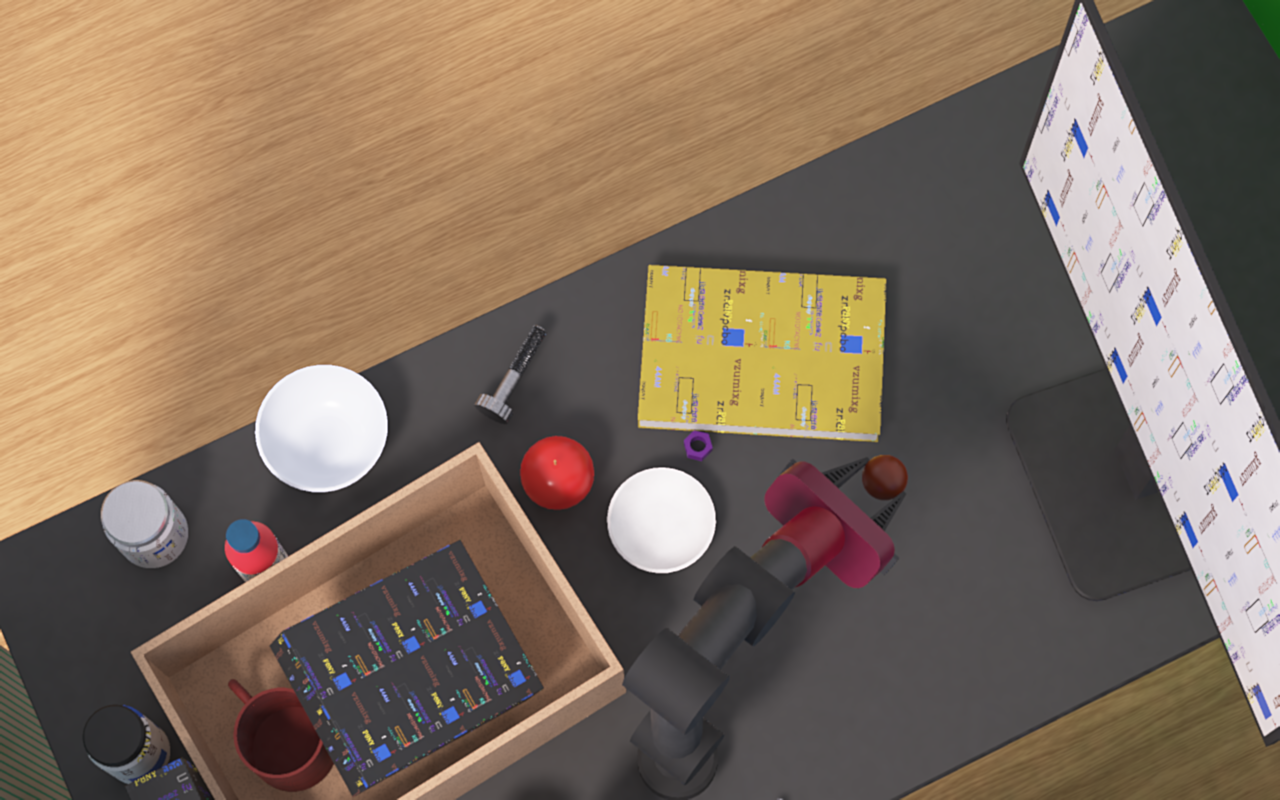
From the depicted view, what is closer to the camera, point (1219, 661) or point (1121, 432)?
point (1121, 432)

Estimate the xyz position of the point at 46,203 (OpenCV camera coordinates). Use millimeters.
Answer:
(-843, -279, 3430)

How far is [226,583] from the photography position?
2395mm

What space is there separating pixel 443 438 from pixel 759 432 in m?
0.319

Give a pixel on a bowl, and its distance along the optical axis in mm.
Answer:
[321, 428], 2436 mm

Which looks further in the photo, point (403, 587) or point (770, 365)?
point (770, 365)

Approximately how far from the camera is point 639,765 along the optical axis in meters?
2.303

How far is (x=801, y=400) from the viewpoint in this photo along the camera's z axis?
2.412 m

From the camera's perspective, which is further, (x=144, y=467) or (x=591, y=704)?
(x=144, y=467)

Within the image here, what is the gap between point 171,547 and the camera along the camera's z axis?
2365mm

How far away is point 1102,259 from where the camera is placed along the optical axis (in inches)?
86.55

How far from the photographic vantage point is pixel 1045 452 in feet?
7.905

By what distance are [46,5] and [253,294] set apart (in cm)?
55.4

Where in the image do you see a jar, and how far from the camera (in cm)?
(125, 743), 223.4 cm

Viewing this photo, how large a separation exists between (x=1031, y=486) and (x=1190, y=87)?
0.472 m

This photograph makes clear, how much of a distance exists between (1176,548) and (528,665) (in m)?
0.650

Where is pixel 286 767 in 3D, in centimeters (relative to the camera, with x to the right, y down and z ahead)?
(-34.2, 35.5, 233.4)

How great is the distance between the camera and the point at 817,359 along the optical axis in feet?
7.955

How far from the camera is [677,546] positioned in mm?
2394
